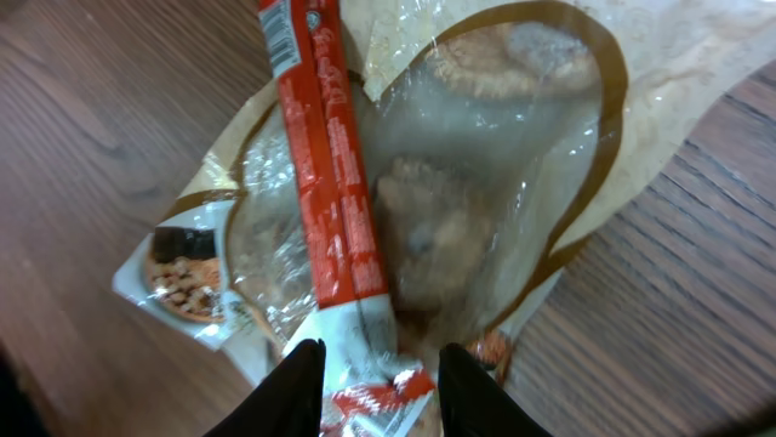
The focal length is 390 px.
Question: If you removed whichever of the small printed snack packet at (183, 273) or the red stick packet at (329, 182) is further right in the image, which would remain?
Answer: The small printed snack packet

Question: After the red stick packet at (329, 182) and the small printed snack packet at (183, 273) trade places, the red stick packet at (329, 182) ends up on which side of where it started in the image, right or left?
Answer: Left

